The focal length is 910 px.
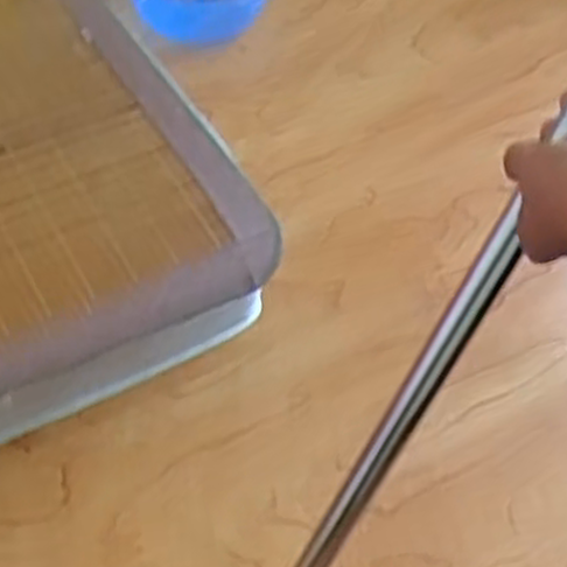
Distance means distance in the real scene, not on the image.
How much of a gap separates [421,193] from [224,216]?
471 millimetres

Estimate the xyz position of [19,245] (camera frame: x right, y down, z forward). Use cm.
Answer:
(-33.7, -4.9, 113.7)

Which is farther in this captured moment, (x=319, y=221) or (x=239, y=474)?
(x=319, y=221)

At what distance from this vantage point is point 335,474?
1231 millimetres

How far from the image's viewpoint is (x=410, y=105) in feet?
5.611

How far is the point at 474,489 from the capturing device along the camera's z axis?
1.252 meters

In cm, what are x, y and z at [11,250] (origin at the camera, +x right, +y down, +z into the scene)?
(-34.6, -4.3, 113.3)

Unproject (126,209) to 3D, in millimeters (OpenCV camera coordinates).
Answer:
(-207, -97, 1195)

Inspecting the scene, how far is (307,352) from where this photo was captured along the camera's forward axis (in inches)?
53.06

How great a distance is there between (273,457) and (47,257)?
404 millimetres

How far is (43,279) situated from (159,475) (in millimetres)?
302

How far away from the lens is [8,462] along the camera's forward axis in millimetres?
1171

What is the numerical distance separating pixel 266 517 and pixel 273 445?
0.110 metres

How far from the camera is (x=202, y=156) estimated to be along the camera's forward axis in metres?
1.264

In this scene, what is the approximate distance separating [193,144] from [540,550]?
0.699 meters

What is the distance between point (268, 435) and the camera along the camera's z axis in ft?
4.126

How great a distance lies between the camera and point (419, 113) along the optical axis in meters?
1.701

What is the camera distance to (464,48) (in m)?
1.844

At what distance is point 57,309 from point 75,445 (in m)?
0.214
